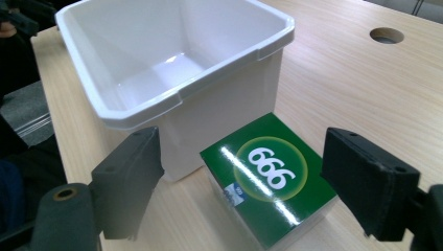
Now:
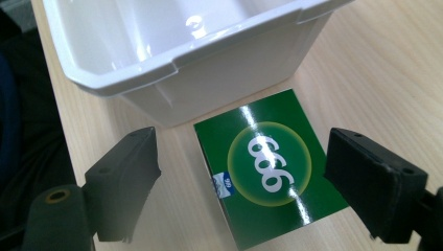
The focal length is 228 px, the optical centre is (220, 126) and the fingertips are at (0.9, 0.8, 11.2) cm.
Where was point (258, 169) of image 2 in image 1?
[262, 173]
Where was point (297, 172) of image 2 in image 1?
[295, 169]
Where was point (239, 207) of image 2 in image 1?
[253, 208]
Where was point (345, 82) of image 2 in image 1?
[316, 114]
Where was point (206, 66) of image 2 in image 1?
[202, 102]
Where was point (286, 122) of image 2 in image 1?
[277, 135]
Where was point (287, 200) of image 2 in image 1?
[293, 193]
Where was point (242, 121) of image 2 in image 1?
[239, 140]
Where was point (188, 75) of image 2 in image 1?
[189, 109]
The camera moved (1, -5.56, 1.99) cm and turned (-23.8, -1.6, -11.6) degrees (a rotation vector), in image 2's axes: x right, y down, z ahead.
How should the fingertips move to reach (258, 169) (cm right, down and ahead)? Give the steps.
Match in image 1: (262, 173)
Lens distortion: small
Without the rotation = (262, 173) rotated by (23.8, 1.6, 11.6) degrees = (268, 86)
Shift in y = 86 - 169 = -83 px
Pixels from centre = 86 - 126 = -40 px
Depth = (focal length * move down - pixels from centre * move ahead) / shift = (228 * (-5.56) - (-40) * 1.99) / (-83) = (-1267.68 - (-79.6)) / (-83) = -1188.08 / (-83) = 14.3 cm
Right of the camera = (x - centre x) * depth / focal length = (258 - 220) * 14.3 / 228 = 2.4 cm
Down from the camera = (y - centre y) * depth / focal length = (169 - 126) * 14.3 / 228 = 2.7 cm
From the fingertips = (right, down, depth) - fingertips = (2.4, 2.7, 14.3) - (0.9, 0.8, 11.2) = (1.5, 1.9, 3.1) cm
Would the fingertips close on that exact spot? no
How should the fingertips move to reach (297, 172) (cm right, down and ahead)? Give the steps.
Match in image 1: (295, 169)
Lens distortion: small
Without the rotation = (295, 169) rotated by (23.8, 1.6, 11.6) degrees = (301, 89)
Shift in y = 89 - 172 = -83 px
Pixels from centre = 89 - 126 = -37 px
Depth = (focal length * move down - pixels from centre * move ahead) / shift = (228 * (-5.56) - (-37) * 1.99) / (-83) = (-1267.68 - (-73.63)) / (-83) = -1194.05 / (-83) = 14.4 cm
Right of the camera = (x - centre x) * depth / focal length = (297 - 220) * 14.4 / 228 = 4.9 cm
Down from the camera = (y - centre y) * depth / focal length = (172 - 126) * 14.4 / 228 = 2.9 cm
From the fingertips = (right, down, depth) - fingertips = (4.9, 2.9, 14.4) - (0.9, 0.8, 11.2) = (4.0, 2.1, 3.2) cm
Would the fingertips close on that exact spot? no
